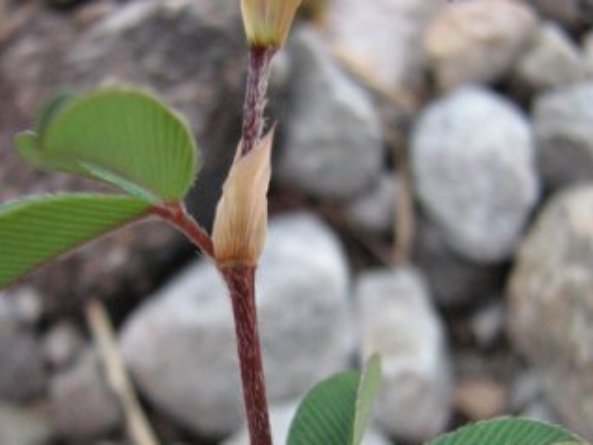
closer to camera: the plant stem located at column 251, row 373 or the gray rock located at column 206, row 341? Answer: the plant stem
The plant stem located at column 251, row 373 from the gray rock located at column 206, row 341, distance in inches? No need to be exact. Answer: approx. 2 inches
